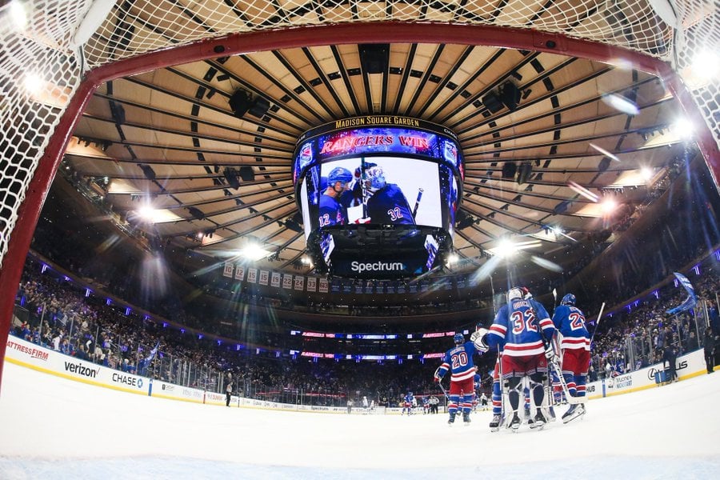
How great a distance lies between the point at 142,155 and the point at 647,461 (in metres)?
16.3

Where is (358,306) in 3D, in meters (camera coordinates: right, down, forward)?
(-0.16, 5.46, 41.00)

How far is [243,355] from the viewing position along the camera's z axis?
126ft

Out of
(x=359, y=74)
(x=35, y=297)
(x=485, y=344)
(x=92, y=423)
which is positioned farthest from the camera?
(x=35, y=297)

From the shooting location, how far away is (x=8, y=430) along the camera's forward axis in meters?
3.63

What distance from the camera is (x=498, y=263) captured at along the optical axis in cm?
3156

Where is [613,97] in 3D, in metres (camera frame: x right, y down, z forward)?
(6.52, -3.67, 12.91)

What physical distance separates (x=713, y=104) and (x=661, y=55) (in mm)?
565

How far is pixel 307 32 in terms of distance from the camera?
479cm

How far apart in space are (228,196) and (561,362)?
13.1 metres

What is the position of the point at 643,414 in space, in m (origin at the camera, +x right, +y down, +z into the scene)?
(3.74, 2.30, 6.61)

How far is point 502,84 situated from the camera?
1216cm

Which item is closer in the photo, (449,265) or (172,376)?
(172,376)

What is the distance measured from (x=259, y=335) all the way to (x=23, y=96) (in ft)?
122

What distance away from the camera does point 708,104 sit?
3928mm

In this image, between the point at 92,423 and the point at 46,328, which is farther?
the point at 46,328

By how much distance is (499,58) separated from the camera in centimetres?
1125

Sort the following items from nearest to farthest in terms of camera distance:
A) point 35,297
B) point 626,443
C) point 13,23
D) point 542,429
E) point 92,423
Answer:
point 13,23 → point 626,443 → point 92,423 → point 542,429 → point 35,297

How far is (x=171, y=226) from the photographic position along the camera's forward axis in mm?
24312

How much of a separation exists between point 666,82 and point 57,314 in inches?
613

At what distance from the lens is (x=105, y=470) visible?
3.18 m

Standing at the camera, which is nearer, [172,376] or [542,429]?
[542,429]

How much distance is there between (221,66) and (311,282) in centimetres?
2634
